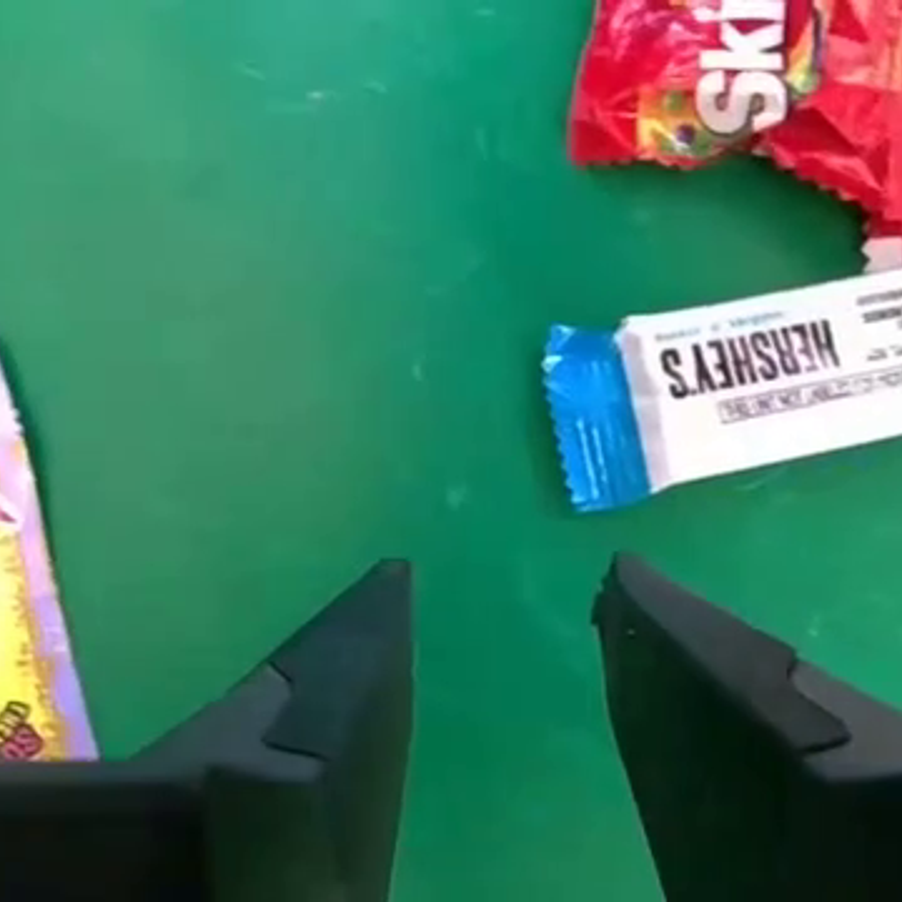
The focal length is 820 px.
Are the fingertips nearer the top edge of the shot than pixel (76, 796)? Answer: Yes.
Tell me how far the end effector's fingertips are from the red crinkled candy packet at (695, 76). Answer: 0.096 meters.
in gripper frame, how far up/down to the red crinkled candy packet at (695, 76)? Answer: Up 0.068 meters.
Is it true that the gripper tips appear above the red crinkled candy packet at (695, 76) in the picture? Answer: No.
